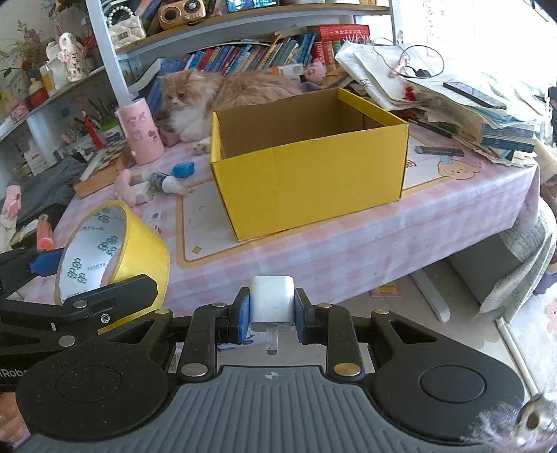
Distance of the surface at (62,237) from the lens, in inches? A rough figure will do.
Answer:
It's about 17in away.
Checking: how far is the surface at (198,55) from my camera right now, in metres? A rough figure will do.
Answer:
The depth is 0.67m.
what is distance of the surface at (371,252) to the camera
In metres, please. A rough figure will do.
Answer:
0.36m, roughly.
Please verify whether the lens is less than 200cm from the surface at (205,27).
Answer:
Yep
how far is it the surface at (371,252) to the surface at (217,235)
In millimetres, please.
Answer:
roughly 221mm
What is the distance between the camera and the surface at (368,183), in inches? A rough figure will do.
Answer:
Close to 12in.
